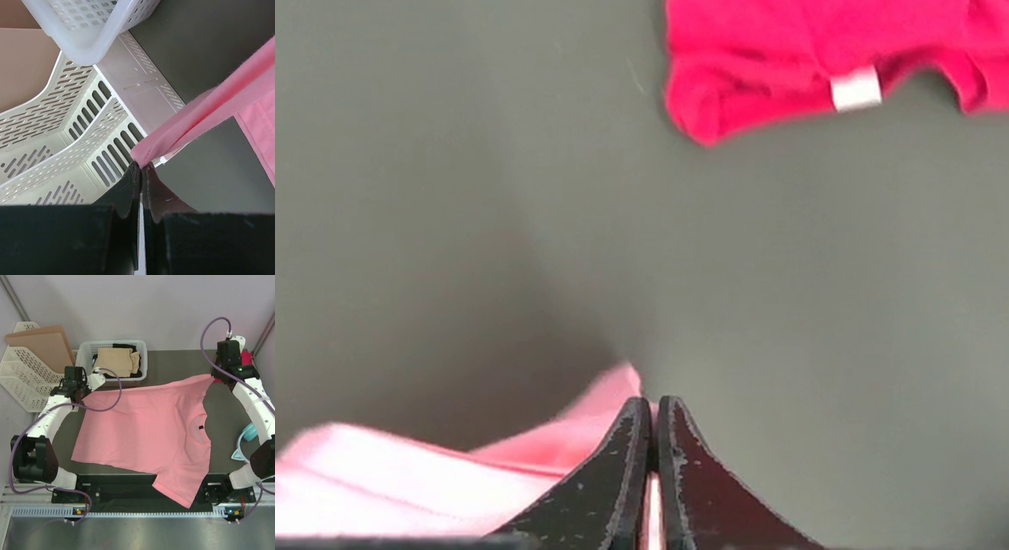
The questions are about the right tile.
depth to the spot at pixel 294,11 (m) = 0.425
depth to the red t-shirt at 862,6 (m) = 0.364
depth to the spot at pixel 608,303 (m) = 0.388
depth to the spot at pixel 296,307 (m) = 0.400
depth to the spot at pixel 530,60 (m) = 0.411
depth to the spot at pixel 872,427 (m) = 0.368
